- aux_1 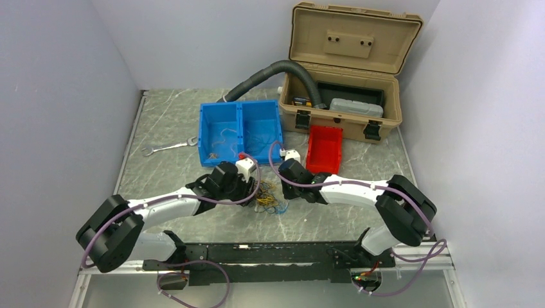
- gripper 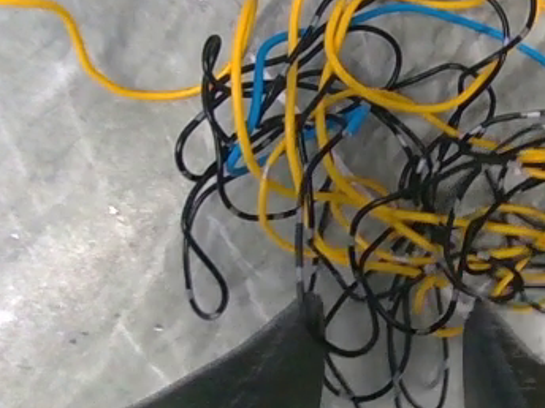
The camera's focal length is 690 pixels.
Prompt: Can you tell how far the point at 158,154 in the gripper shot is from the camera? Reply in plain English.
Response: Measured from the camera, the point at 158,154 in the gripper shot is 17.4 centimetres away.

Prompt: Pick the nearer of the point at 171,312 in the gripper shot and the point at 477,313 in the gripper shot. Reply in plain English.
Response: Comparing the point at 171,312 in the gripper shot with the point at 477,313 in the gripper shot, the nearer to the camera is the point at 477,313 in the gripper shot.

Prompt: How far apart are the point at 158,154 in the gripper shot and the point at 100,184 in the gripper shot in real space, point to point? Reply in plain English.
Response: The point at 158,154 in the gripper shot and the point at 100,184 in the gripper shot are 1.5 centimetres apart.

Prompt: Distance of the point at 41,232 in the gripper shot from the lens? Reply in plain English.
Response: The range from the camera to the point at 41,232 in the gripper shot is 17.4 centimetres.

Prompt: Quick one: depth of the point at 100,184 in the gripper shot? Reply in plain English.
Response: The image puts the point at 100,184 in the gripper shot at a depth of 17.4 centimetres.

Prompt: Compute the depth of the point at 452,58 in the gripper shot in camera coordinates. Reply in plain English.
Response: The point at 452,58 in the gripper shot lies at roughly 17.6 centimetres from the camera.

